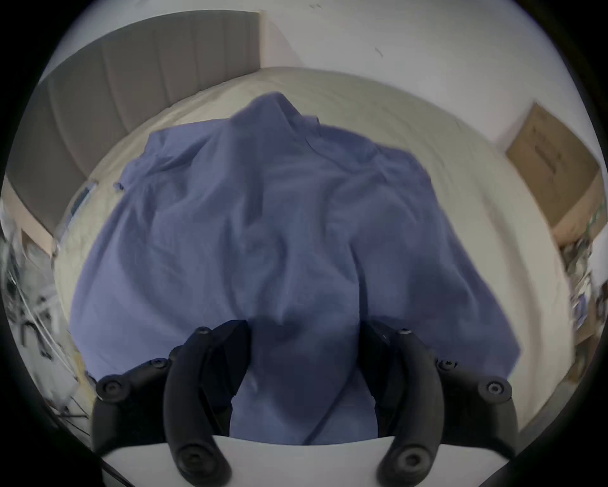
Query: distance from camera to the spot at pixel (262, 87)? Use a full sentence.
Result: The distance from the camera to the spot at pixel (262, 87) comes out to 37 centimetres.
Query: How much distance separates the camera from the spot at pixel (448, 152)? Answer in a sentence.
Result: From the lens, the spot at pixel (448, 152) is about 25 centimetres away.
Query: Which of the spot at pixel (341, 109) or the spot at pixel (203, 250) is the shorter distance from the camera? Answer in a sentence.
Result: The nearer to the camera, of the spot at pixel (341, 109) and the spot at pixel (203, 250), is the spot at pixel (203, 250).
Query: Estimate, in the real 3D scene, the distance from the spot at pixel (203, 250) to the spot at pixel (341, 109). Answer in a sentence.
Result: The distance of the spot at pixel (203, 250) from the spot at pixel (341, 109) is about 35 centimetres.
Query: I need the actual distance from the spot at pixel (262, 87) to the spot at pixel (290, 92), not the on-screen one. Answer in a sentence.
Result: The real-world distance between the spot at pixel (262, 87) and the spot at pixel (290, 92) is approximately 11 centimetres.
Query: State how much farther from the camera the spot at pixel (290, 92) is than the spot at pixel (382, 126). Answer in a sentence.
Result: Taking the spot at pixel (382, 126) as the reference, the spot at pixel (290, 92) is farther away by 8 centimetres.
Query: In this picture, how far from the camera is the spot at pixel (441, 121)? Answer in a sentence.
Result: In camera coordinates, the spot at pixel (441, 121) has a depth of 38 centimetres.
Query: From the spot at pixel (382, 126), how far is the spot at pixel (441, 121)? Answer in a sentence.
Result: From the spot at pixel (382, 126) to the spot at pixel (441, 121) it is 38 centimetres.
